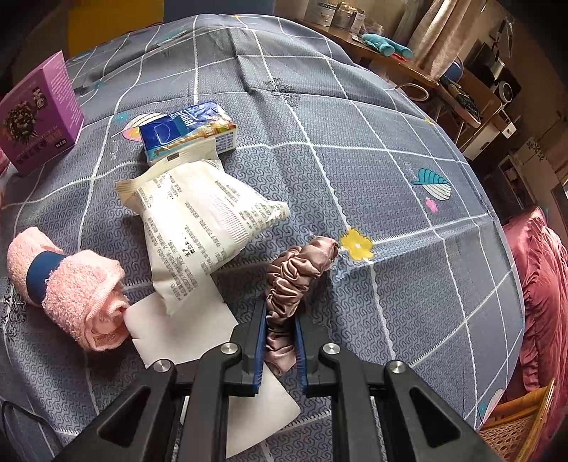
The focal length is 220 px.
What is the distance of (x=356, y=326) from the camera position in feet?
0.405

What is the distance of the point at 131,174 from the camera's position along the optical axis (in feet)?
0.463

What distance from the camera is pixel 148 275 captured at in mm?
117

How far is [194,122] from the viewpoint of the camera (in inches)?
5.55

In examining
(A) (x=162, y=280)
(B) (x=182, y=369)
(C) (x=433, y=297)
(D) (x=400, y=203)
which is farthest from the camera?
(D) (x=400, y=203)

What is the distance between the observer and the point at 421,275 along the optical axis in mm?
154

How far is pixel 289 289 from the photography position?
104 mm

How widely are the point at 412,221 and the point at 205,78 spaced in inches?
11.77

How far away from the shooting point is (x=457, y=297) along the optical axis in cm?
15.4

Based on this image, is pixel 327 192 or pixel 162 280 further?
pixel 327 192

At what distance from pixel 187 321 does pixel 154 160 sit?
0.366 ft

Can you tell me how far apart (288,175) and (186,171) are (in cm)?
8.0

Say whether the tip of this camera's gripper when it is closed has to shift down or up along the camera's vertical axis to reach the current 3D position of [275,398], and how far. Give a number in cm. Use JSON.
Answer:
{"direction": "down", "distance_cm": 3.7}

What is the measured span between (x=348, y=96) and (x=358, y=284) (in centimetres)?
27.0

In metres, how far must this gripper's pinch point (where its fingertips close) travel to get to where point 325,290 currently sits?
0.029

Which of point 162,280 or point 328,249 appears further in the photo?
point 328,249

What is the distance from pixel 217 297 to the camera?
0.107 meters

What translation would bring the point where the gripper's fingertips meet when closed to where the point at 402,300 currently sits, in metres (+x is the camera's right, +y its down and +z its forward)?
(0.091, 0.002, 0.012)

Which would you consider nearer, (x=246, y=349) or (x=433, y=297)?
(x=246, y=349)

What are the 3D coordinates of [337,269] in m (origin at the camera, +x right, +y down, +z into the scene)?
(0.038, 0.014, 0.137)

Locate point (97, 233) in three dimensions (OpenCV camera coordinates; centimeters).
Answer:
(-13.3, -1.1, 11.9)

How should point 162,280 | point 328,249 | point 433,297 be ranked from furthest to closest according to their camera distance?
point 433,297 → point 328,249 → point 162,280

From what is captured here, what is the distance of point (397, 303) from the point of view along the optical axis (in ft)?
0.458

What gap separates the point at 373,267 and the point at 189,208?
0.122 m

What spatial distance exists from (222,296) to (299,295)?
0.151 ft

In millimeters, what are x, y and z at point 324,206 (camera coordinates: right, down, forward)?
(34, -31, 159)

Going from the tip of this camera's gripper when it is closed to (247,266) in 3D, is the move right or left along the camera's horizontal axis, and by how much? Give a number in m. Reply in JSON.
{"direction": "left", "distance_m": 0.020}
